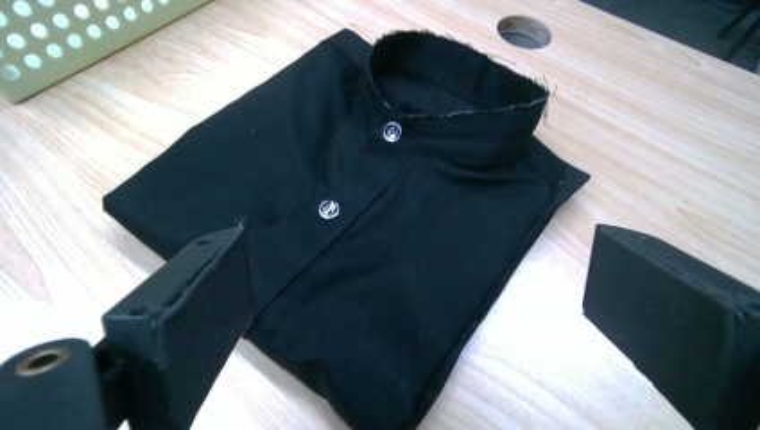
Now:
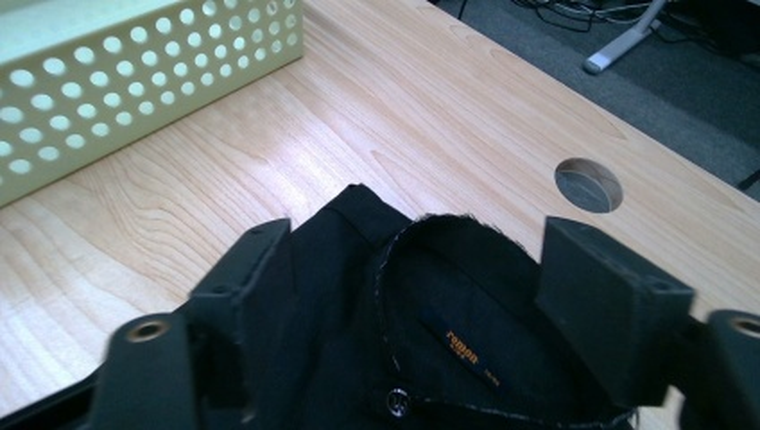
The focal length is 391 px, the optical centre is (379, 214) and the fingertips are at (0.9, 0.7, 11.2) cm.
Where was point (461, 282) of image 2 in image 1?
[429, 88]
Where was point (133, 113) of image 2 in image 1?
[137, 10]
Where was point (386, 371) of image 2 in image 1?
[381, 114]
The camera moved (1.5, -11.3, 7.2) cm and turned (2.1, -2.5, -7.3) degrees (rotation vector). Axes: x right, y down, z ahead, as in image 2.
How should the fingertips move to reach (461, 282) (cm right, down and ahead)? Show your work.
Same point in image 1: (429, 88)
Lens distortion: small
Without the rotation = (429, 88) rotated by (-2.1, 2.5, 7.3) degrees = (460, 111)
Shift in y = 111 - 282 = -171 px
Pixels from centre = 111 - 214 = -103 px
Depth = (focal length * move down - pixels from centre * move ahead) / shift = (391 * (-11.3) - (-103) * 7.2) / (-171) = (-4418.3 - (-741.6)) / (-171) = -3676.7 / (-171) = 21.5 cm
Right of the camera = (x - centre x) * depth / focal length = (461 - 379) * 21.5 / 391 = 4.5 cm
Down from the camera = (y - centre y) * depth / focal length = (282 - 214) * 21.5 / 391 = 3.7 cm
Offset = (right, down, depth) - fingertips = (4.5, 3.7, 21.5) - (0.9, 0.7, 11.2) = (3.6, 3.0, 10.3) cm
Between the fingers? no
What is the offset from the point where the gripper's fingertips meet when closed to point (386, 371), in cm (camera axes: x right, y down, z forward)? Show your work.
Same point in image 1: (381, 114)
Lens distortion: small
Without the rotation = (381, 114) rotated by (-2.1, 2.5, 7.3) degrees = (410, 131)
Shift in y = 131 - 371 = -240 px
Pixels from centre = 131 - 214 = -83 px
Depth = (focal length * move down - pixels from centre * move ahead) / shift = (391 * (-11.3) - (-83) * 7.2) / (-240) = (-4418.3 - (-597.6)) / (-240) = -3820.7 / (-240) = 15.9 cm
Right of the camera = (x - centre x) * depth / focal length = (386 - 379) * 15.9 / 391 = 0.3 cm
Down from the camera = (y - centre y) * depth / focal length = (371 - 214) * 15.9 / 391 = 6.4 cm
Offset = (right, down, depth) - fingertips = (0.3, 6.4, 15.9) - (0.9, 0.7, 11.2) = (-0.6, 5.7, 4.7) cm
Between the fingers? no
